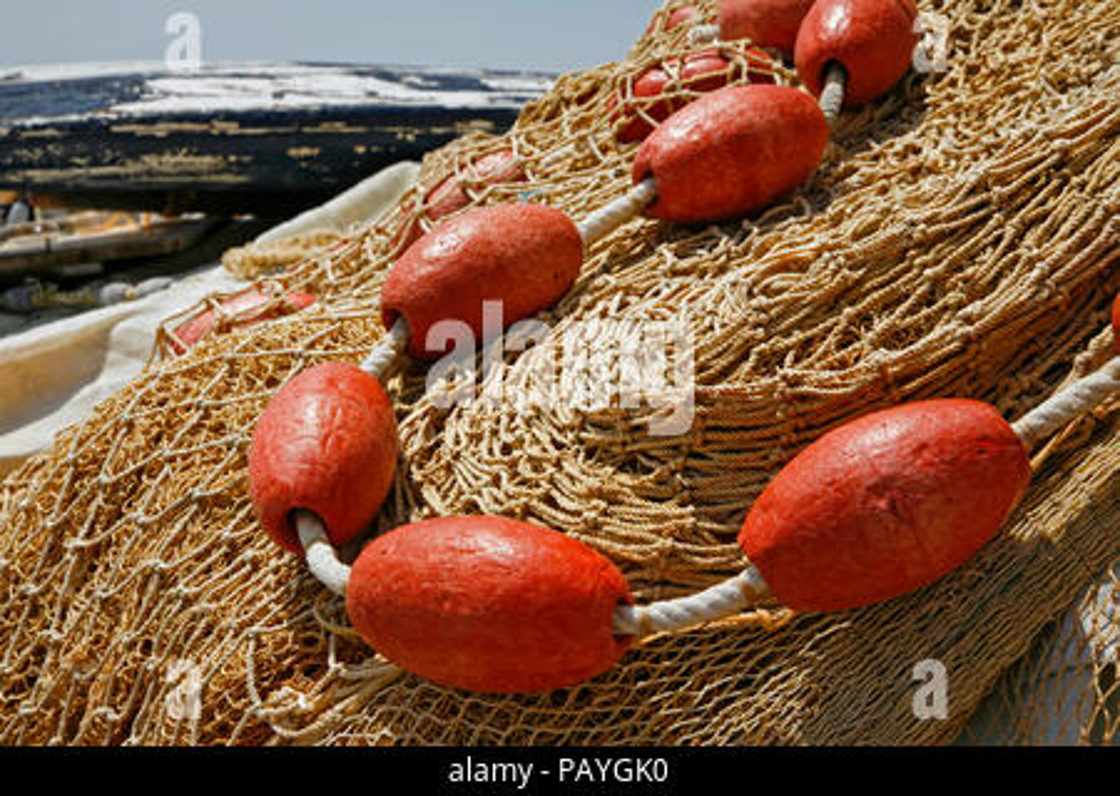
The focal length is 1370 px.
Prompt: From where this photo was taken, how far away is the white rope at (693,608)?
Response: Around 57.1 centimetres.

Prompt: From where this photo was taken, how far away is the orange buoy at (887,503)?
Response: Around 55.5 centimetres.

Prompt: From where this photo was taken, how far away is the point at (1081,200)?
Response: Around 65.2 centimetres.

Prompt: From where this photo was taken, how far away is the point at (1036,356)?
Response: Around 64.9 centimetres.

Prompt: From where this photo was taken, how far away is the point at (969,588)?
Response: Around 60.2 centimetres.

Prompt: From where this photo was taken, how far away is the point at (33,580)?
Response: Around 67.9 centimetres.

